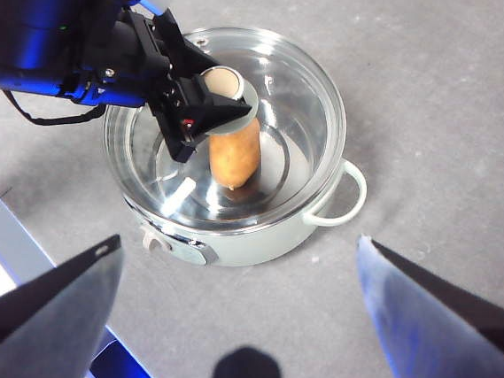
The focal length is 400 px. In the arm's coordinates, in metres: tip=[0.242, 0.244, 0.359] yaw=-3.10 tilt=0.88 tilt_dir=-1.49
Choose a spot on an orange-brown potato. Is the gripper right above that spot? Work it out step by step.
Orange-brown potato: at (236, 158)
Going straight down, the gripper lands at: (251, 346)
Offset right in the picture ~ -0.014 m
Offset up in the picture ~ 0.173 m
Picture right, in the arm's axes = (cos(yaw), sin(yaw)) = (cos(-3.10), sin(-3.10)) = (-0.999, -0.042)
Picture up, in the arm's axes = (-sin(yaw), cos(yaw)) = (0.042, -0.999)
Move = offset right * picture right + offset up * picture up = -0.014 * (-0.999, -0.042) + 0.173 * (0.042, -0.999) = (0.021, -0.172) m
Target = tip + move = (0.242, 0.244) + (0.021, -0.172) = (0.263, 0.072) m
Distance to move = sqrt(0.021**2 + (-0.172)**2) = 0.173 m
Lined up (within 0.02 m)? 0.173 >= 0.02, so no
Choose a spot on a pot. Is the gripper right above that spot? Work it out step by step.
Pot: at (243, 243)
Going straight down, the gripper lands at: (251, 346)
Offset right in the picture ~ -0.006 m
Offset up in the picture ~ 0.077 m
Picture right, in the arm's axes = (cos(yaw), sin(yaw)) = (cos(-3.10), sin(-3.10)) = (-0.999, -0.042)
Picture up, in the arm's axes = (-sin(yaw), cos(yaw)) = (0.042, -0.999)
Move = offset right * picture right + offset up * picture up = -0.006 * (-0.999, -0.042) + 0.077 * (0.042, -0.999) = (0.009, -0.077) m
Target = tip + move = (0.242, 0.244) + (0.009, -0.077) = (0.251, 0.167) m
Distance to move = sqrt(0.009**2 + (-0.077)**2) = 0.078 m
Lined up (within 0.02 m)? 0.078 >= 0.02, so no
